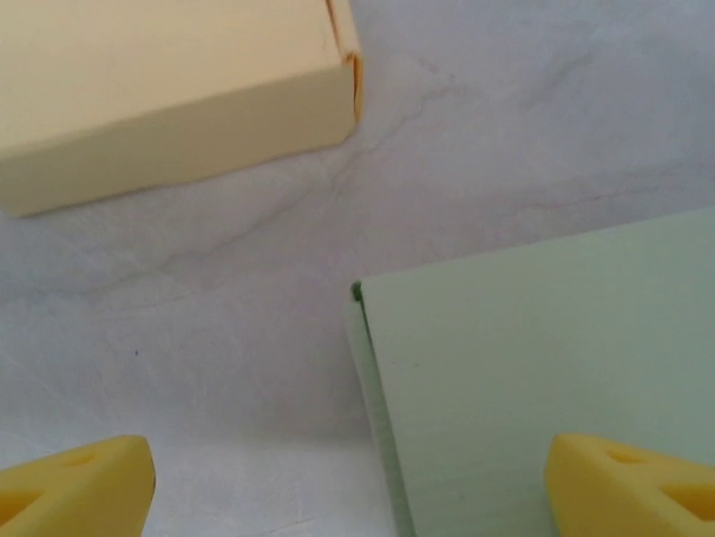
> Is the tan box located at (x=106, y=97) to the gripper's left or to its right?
It's left for the tan box located at (x=106, y=97).
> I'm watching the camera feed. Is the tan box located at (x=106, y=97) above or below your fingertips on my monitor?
In the picture, the tan box located at (x=106, y=97) is above the fingertips.
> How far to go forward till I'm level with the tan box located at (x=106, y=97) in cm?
That'd be 10.0 cm.
